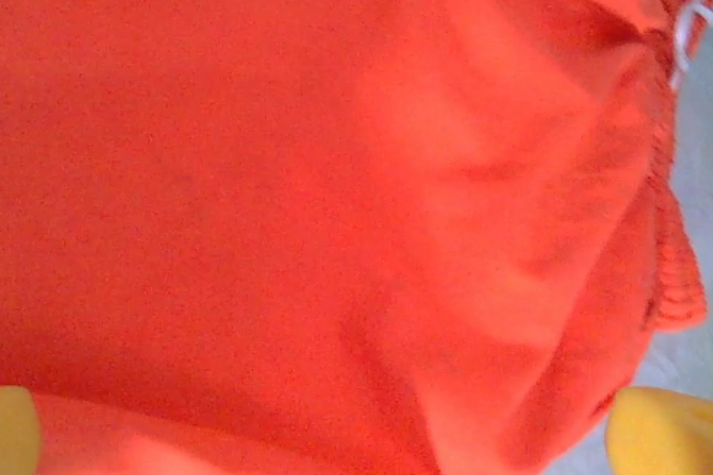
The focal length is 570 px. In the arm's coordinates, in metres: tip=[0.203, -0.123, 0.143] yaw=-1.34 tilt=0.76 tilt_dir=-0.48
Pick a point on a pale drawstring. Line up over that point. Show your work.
Pale drawstring: pixel (694, 6)
Where the gripper would land: (132, 332)
Gap right in the image ≈ 0.322 m
Gap up in the image ≈ 0.178 m
Image right, in the arm's axes = (cos(yaw), sin(yaw)) = (cos(-1.34), sin(-1.34)) = (0.229, -0.973)
Image up, in the arm's axes = (-sin(yaw), cos(yaw)) = (0.973, 0.229)
Move = gap right × image right + gap up × image up = 0.322 × (0.229, -0.973) + 0.178 × (0.973, 0.229) = (0.247, -0.273) m
New position = tip + move = (0.203, -0.123) + (0.247, -0.273) = (0.450, -0.396) m
Distance to move = √(0.247² + (-0.273)²) = 0.368 m
Lined up to begin with (within 0.02 m)? 0.368 ≥ 0.02, so no
